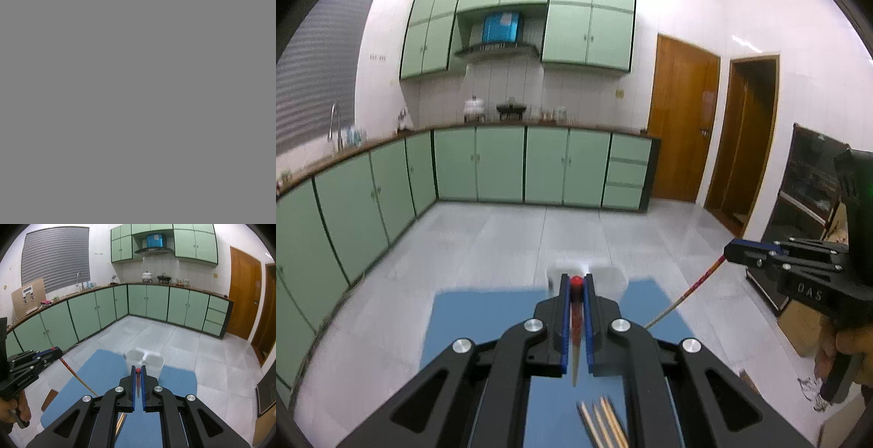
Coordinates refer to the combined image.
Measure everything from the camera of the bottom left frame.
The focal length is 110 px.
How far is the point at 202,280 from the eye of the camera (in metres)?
1.645

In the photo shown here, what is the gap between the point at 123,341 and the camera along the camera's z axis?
1606mm

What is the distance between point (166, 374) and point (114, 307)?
6.051 feet

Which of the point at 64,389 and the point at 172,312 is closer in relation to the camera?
the point at 64,389

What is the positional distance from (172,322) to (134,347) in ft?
3.377

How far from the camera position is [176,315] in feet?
6.211

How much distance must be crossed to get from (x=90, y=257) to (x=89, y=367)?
2.306 metres

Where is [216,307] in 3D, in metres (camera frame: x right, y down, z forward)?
(1.338, -0.572, 1.377)

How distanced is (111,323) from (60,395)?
6.223ft

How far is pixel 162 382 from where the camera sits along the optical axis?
0.436 metres

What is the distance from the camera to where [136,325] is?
2050 mm

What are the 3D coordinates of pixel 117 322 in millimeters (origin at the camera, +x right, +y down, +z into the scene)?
(-437, -404, 2205)

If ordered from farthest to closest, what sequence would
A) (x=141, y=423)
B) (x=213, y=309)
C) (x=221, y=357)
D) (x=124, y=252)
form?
(x=124, y=252)
(x=213, y=309)
(x=221, y=357)
(x=141, y=423)

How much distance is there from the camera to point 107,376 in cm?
47.0

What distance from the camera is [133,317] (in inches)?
94.89

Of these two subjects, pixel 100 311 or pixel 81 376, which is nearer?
pixel 81 376

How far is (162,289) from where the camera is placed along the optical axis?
5.830 feet
